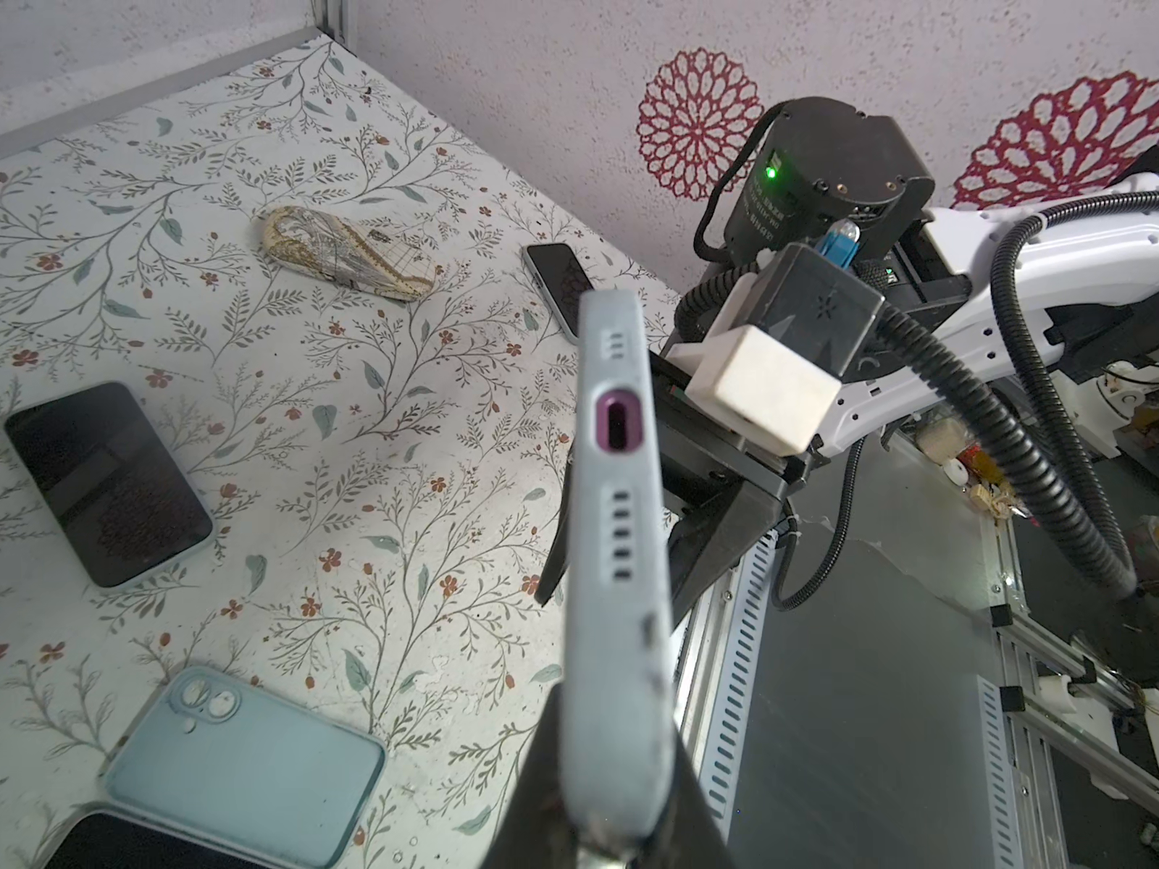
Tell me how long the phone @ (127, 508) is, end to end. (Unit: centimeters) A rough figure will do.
14 centimeters

